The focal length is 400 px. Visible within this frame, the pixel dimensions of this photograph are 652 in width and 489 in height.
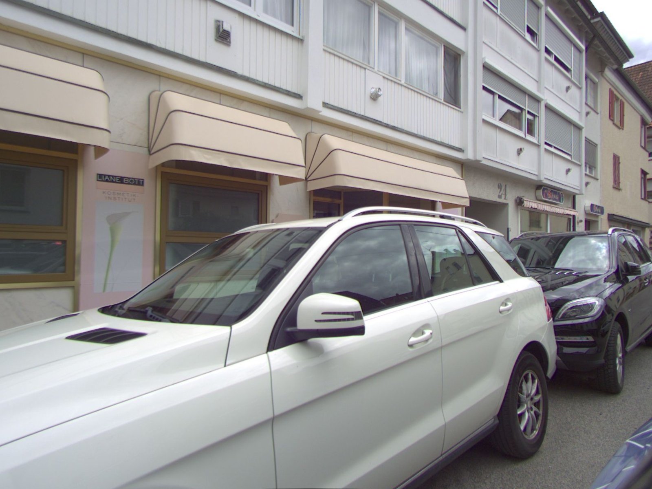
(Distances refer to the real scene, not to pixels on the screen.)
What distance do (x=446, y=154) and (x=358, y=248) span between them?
767 cm

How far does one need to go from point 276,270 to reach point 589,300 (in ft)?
10.5

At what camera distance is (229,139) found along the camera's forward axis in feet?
15.6

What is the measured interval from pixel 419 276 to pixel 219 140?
279cm

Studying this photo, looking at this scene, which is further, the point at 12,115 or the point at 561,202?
the point at 561,202

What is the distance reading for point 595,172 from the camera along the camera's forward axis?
17354 millimetres

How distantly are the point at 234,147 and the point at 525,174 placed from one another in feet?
32.4

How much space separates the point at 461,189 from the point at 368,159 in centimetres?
275

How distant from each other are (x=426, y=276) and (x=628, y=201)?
22760mm

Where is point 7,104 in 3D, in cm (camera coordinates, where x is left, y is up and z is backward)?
(268, 113, -331)

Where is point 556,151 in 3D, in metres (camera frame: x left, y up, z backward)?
(-7.33, 2.85, -13.08)

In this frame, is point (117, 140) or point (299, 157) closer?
point (117, 140)

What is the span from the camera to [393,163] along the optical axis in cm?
687

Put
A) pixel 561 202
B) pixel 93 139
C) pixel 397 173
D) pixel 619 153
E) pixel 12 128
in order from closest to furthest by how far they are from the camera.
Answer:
1. pixel 12 128
2. pixel 93 139
3. pixel 397 173
4. pixel 561 202
5. pixel 619 153

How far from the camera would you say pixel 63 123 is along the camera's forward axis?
3581 mm

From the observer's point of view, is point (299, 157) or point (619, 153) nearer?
point (299, 157)

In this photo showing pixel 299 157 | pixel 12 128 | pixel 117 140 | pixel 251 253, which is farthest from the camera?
pixel 299 157

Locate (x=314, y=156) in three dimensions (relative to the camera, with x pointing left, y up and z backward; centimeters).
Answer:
(18, 132, -633)

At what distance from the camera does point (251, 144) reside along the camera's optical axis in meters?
4.94

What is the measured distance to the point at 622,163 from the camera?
66.2 ft

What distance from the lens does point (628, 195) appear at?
20.8 m

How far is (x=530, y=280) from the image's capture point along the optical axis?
3.38m

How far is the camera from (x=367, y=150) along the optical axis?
21.6 feet
